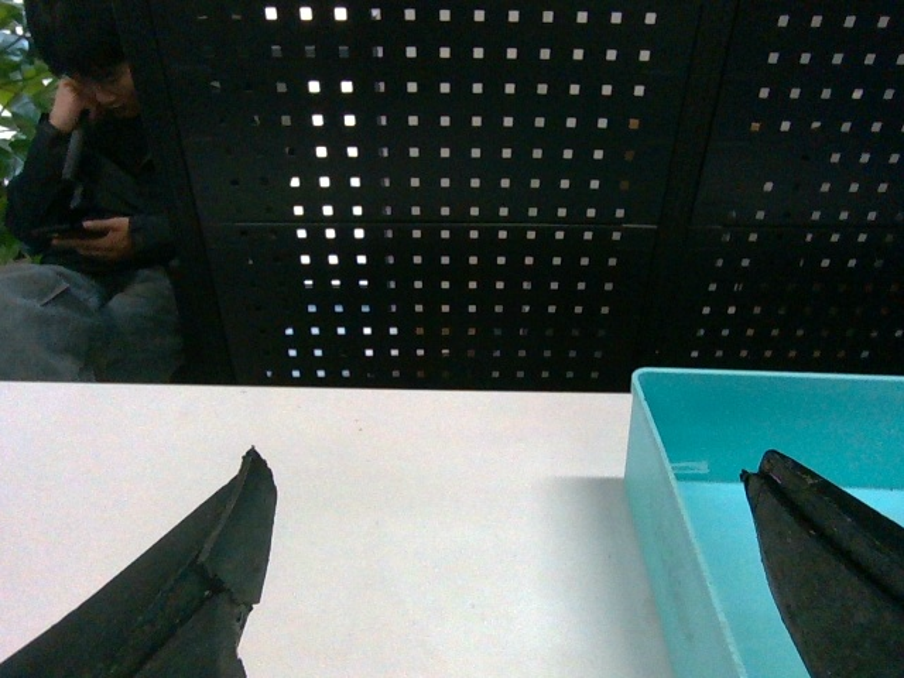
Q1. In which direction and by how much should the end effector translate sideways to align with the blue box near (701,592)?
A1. 100 millimeters to the right or so.

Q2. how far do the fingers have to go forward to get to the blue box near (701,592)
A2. Still 92 millimeters.

